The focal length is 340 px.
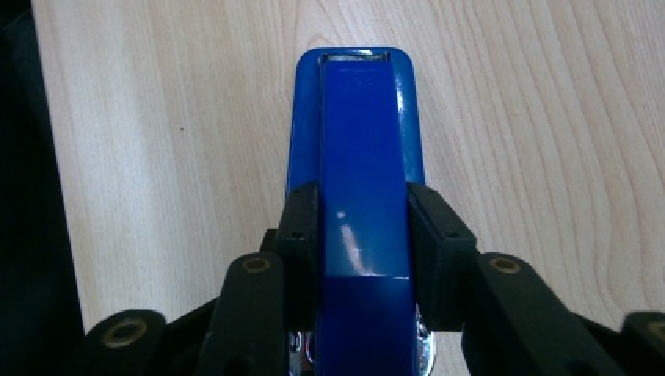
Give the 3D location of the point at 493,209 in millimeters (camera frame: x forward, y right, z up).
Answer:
(150, 72, -9)

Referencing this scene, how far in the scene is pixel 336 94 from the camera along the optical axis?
0.104 m

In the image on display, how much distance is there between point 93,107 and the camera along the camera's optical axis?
154 mm

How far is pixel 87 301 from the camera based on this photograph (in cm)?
14.6

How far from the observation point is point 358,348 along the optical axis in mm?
81

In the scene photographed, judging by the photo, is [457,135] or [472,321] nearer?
[472,321]

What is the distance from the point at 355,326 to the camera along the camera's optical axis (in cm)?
8.1

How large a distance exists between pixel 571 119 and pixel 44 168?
0.947 feet

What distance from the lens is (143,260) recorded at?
14.8cm

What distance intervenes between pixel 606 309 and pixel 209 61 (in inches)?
8.15

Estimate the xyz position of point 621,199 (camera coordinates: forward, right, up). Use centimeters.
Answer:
(15.0, 12.9, -0.5)

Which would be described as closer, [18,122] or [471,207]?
[471,207]

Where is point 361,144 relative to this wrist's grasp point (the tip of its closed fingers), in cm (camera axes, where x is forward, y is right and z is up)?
(-1.6, 0.0, 2.1)

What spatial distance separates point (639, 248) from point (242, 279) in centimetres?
17.3

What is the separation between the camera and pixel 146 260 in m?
0.148

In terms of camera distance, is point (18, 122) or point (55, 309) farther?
point (18, 122)

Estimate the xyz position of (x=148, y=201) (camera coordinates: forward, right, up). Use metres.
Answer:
(0.150, -0.081, -0.006)

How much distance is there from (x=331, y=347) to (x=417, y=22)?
14.5 cm

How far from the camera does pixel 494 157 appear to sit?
0.498ft

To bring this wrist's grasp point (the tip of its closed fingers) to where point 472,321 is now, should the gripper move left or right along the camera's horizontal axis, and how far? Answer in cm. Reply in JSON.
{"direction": "right", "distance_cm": 2.0}

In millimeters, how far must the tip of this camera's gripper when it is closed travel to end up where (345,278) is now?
33

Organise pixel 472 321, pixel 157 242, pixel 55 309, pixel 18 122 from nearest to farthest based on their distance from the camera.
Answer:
pixel 472 321 < pixel 157 242 < pixel 55 309 < pixel 18 122

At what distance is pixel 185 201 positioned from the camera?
15.0cm

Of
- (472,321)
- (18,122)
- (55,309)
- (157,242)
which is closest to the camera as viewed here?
(472,321)

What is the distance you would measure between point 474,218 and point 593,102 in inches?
3.05

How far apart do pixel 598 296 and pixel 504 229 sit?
49mm

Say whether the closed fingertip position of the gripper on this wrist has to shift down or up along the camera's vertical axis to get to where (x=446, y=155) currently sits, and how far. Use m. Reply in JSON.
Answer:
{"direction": "up", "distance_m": 0.023}
